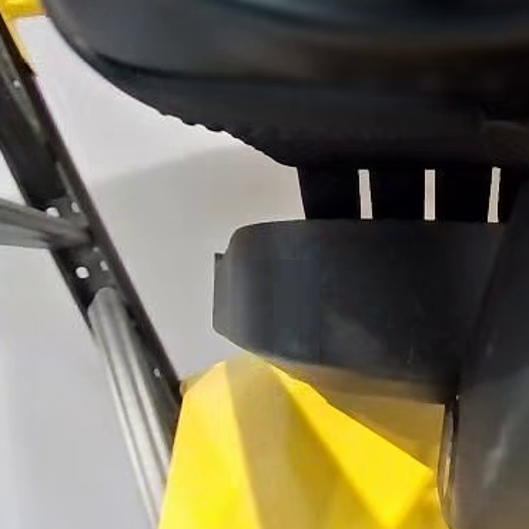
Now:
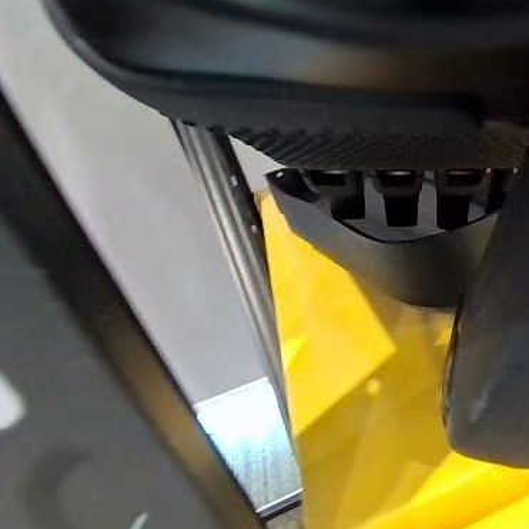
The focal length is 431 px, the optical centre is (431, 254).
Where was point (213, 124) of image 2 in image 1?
on the gripper
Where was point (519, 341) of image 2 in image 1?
on the gripper
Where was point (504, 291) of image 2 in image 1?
on the gripper
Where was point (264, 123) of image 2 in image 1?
on the gripper
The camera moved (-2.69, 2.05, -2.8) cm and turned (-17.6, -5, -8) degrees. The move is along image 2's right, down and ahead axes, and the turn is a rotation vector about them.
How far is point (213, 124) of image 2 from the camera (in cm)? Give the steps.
Same point in image 1: it moves with the camera, so can't triangulate
Estimated depth ≈ 6.4 cm
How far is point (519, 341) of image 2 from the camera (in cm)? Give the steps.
Same point in image 1: it moves with the camera, so can't triangulate
Estimated depth ≈ 7.5 cm
